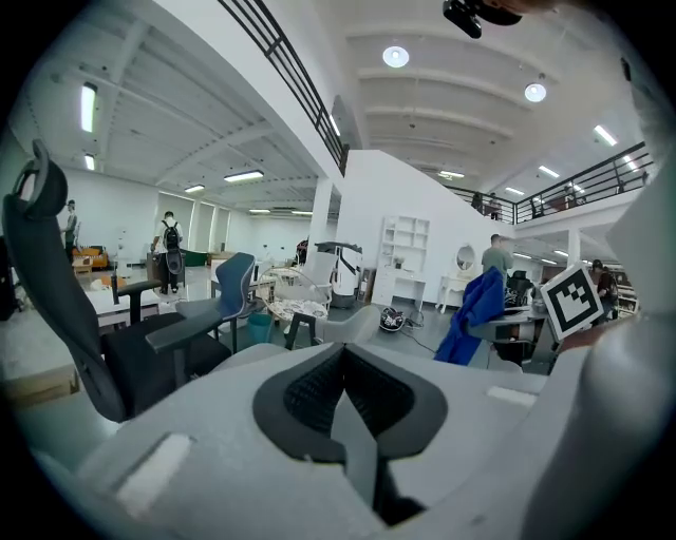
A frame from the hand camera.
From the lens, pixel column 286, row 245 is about 6.37 m away.
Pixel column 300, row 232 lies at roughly 6.29 m from the camera.
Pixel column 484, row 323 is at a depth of 0.17 m.
